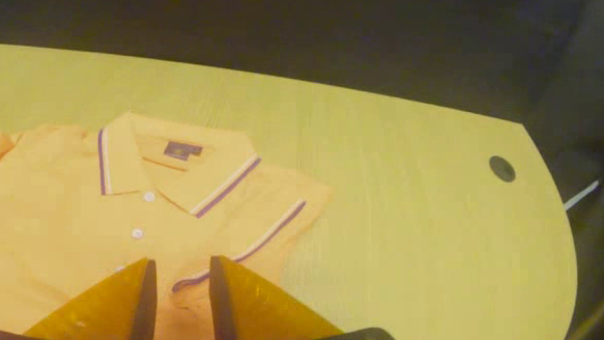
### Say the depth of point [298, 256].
about 29.6 centimeters

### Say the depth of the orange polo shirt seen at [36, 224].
about 22.7 centimeters

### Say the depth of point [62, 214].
about 24.5 centimeters

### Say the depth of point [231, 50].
about 48.6 centimeters

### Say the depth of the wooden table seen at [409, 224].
about 35.6 centimeters

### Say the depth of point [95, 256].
about 23.2 centimeters

